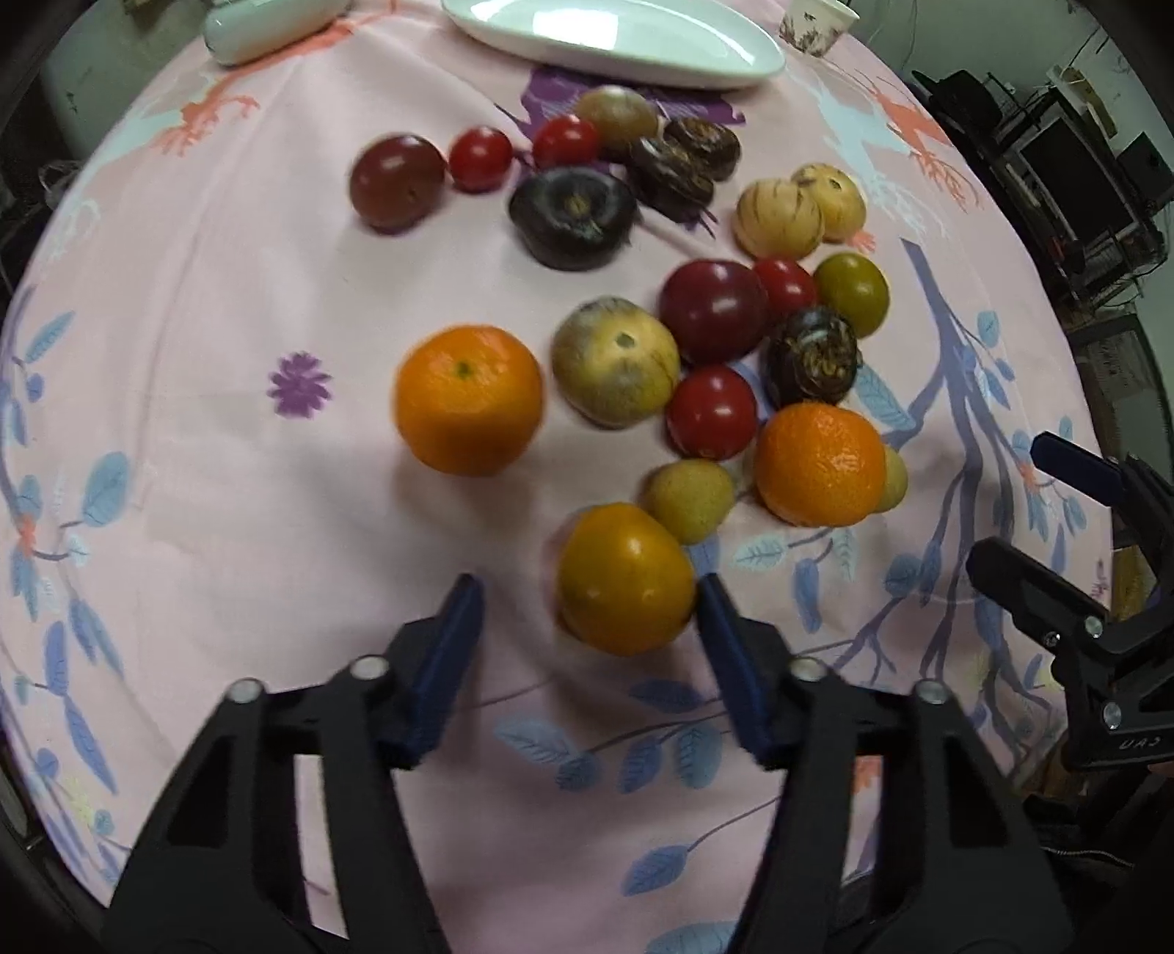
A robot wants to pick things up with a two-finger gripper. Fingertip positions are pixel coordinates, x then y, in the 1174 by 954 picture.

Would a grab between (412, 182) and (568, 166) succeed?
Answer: No

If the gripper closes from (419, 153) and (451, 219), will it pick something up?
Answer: Yes

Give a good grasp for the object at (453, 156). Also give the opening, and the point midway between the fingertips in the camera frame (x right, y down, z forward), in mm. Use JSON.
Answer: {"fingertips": [[440, 142], [469, 212]], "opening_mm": 56, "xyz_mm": [-57, -125, 157]}

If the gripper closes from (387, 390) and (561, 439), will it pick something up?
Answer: Yes

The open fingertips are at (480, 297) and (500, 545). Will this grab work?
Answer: Yes

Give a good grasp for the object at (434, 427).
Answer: [[434, 533], [499, 305]]

